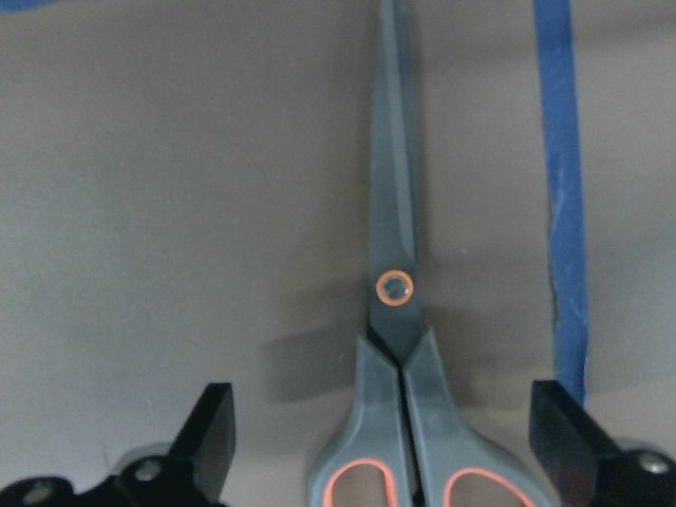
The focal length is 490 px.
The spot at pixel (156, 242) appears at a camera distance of 150 mm.
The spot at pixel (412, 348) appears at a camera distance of 151 mm.
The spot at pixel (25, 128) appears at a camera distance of 144 mm.
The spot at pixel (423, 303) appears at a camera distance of 154 mm.
